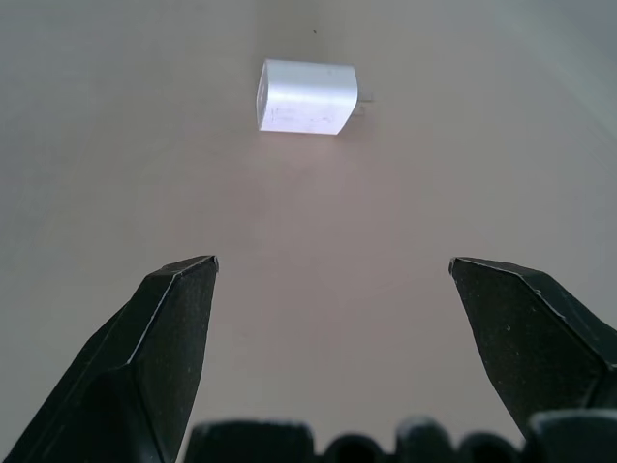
The camera is separated from the spot at (255, 190) by 8.0 inches.
The distance between the camera and the white charger at (306, 98) comes out to 7.8 inches.
The spot at (267, 120) is at a depth of 8.2 inches.
The depth at the spot at (200, 357) is 3.5 inches.
Along the camera's viewing axis, the spot at (553, 380) is 2.6 inches out.
The distance between the camera and the spot at (586, 339) comes out to 2.4 inches.
